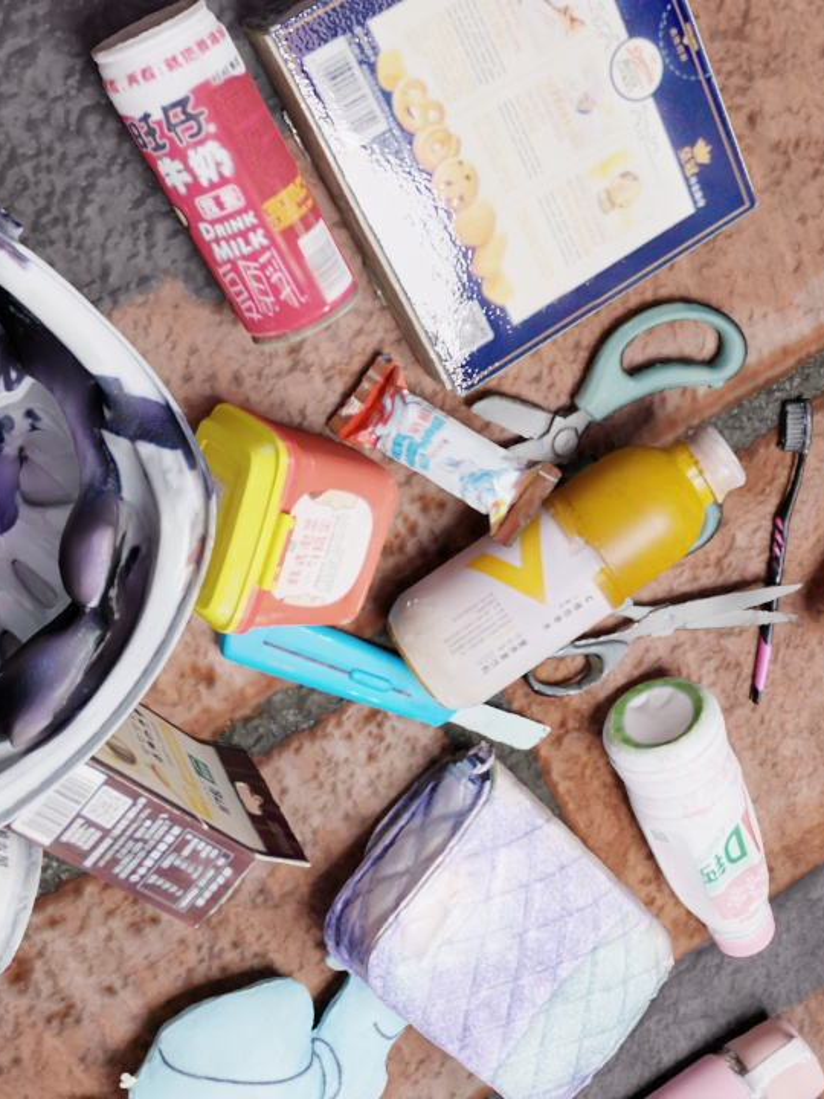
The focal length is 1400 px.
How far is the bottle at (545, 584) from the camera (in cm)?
69.5
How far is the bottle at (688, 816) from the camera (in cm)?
82.3
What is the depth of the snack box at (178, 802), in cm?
61.8
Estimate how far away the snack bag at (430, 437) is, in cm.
66.1
